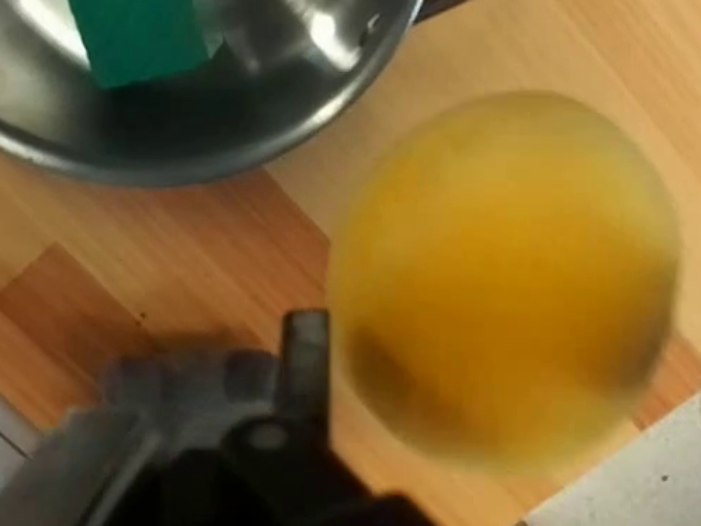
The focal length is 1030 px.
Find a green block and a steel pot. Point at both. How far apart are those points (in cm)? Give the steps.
Green block: at (141, 18), depth ≈ 25.4 cm
Steel pot: at (134, 132), depth ≈ 25.4 cm
Offset in the image plane ≈ 2.8 cm
Depth offset = 25.4 - 25.4 = 0.0 cm
Total distance = √(offset in the image plane² + depth offset²) = √(2.8² + 0.0²) = 2.8 cm
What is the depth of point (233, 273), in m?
0.316
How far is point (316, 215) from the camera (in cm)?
30.9
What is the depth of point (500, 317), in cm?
15.0
